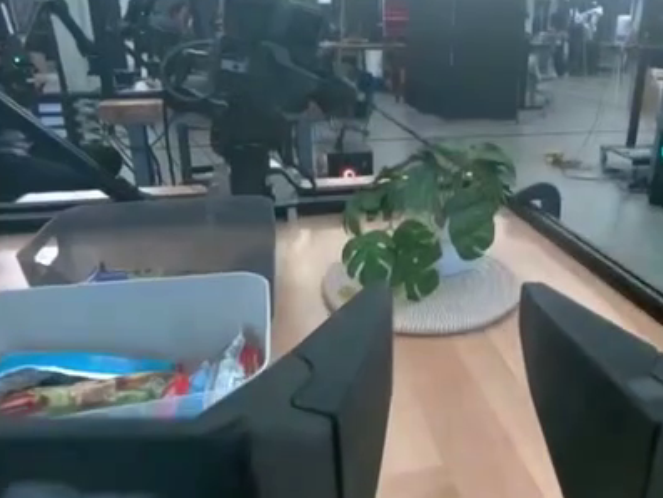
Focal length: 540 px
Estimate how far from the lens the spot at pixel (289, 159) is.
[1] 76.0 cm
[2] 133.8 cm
1
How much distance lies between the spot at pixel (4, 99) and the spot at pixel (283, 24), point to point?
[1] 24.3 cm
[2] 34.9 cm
2
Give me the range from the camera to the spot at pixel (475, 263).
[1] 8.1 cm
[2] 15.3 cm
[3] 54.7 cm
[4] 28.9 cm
3
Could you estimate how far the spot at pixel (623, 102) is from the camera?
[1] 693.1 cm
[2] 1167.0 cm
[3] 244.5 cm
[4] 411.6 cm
4
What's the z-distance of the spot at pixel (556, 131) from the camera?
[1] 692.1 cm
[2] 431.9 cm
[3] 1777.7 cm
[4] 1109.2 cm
2
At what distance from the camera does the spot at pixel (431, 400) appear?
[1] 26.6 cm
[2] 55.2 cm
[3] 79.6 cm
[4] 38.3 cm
4
